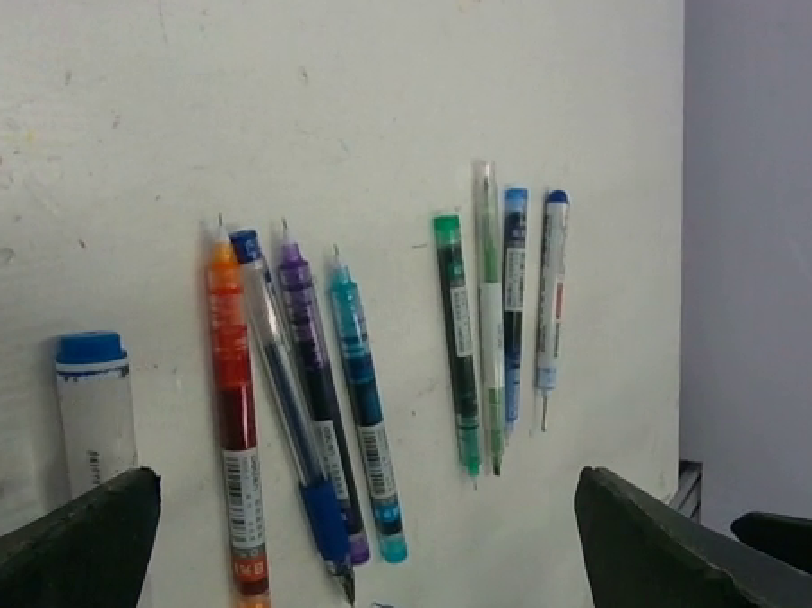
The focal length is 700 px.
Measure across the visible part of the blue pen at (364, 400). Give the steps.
True span ~ 12.1 cm
Opposite edges: (335, 248), (396, 561)
Span in the image = sqrt((396 - 335)**2 + (561 - 248)**2) = 319 px
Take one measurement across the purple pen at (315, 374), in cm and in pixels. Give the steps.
True span ~ 12.0 cm
Opposite edges: (283, 221), (356, 563)
Span in the image = sqrt((356 - 283)**2 + (563 - 221)**2) = 350 px
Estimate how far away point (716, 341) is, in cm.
65.2
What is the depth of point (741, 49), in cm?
57.7
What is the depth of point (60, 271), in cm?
15.9
